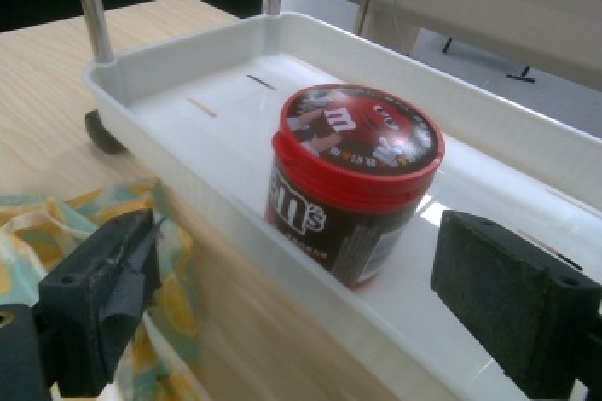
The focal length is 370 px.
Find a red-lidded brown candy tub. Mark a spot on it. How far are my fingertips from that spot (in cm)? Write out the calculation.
Where the fingertips would meet: at (289, 224), depth ≈ 11.2 cm
Red-lidded brown candy tub: at (350, 181), depth ≈ 12.4 cm
Ahead = object depth − fingertip depth = 12.4 − 11.2 = 1.2 cm
Right of the fingertips ≈ 2.1 cm
Down from the fingertips ≈ -1.4 cm
Distance = √(ahead² + right² + down²) = √(1.2² + 2.1² + (-1.4)²) = 2.8 cm
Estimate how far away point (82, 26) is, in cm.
46.3
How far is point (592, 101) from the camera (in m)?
1.730
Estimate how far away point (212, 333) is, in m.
0.199
